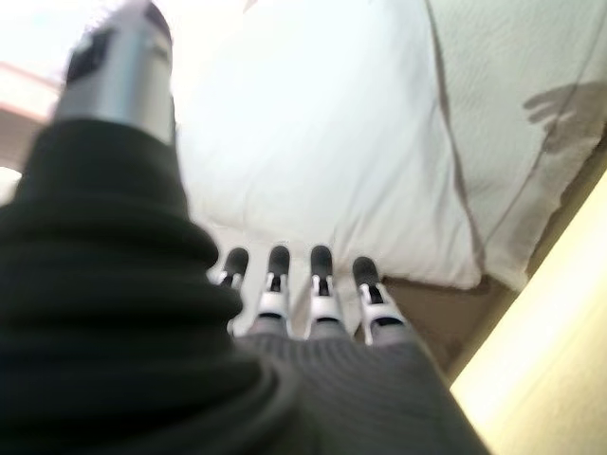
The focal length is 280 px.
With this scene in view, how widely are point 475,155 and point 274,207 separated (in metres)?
0.33

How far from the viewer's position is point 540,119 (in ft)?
1.19

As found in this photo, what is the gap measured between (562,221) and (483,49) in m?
0.29

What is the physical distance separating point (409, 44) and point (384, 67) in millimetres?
43

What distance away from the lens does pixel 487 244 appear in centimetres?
40.8

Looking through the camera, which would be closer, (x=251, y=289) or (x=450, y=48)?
(x=450, y=48)

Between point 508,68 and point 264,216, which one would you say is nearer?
point 508,68

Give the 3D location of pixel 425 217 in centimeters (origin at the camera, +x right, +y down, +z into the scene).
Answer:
(21.1, -2.5, 39.1)

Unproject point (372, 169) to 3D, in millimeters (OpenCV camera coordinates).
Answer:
(145, -98, 415)

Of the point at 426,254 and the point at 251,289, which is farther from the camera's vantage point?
the point at 251,289

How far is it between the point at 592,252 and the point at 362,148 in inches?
17.57

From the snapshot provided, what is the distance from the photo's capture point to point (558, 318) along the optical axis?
48.7 cm

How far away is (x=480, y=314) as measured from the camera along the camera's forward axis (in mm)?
476

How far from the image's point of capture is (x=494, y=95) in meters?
0.37

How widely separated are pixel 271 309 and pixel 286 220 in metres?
0.39

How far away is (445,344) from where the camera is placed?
1.646ft

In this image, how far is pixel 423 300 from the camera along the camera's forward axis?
19.66 inches

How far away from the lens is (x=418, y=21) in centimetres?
39.3

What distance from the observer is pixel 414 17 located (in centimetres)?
39.5

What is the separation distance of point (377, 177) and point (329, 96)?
170 millimetres

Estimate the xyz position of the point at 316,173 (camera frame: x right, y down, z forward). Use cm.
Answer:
(7.1, -10.4, 47.6)
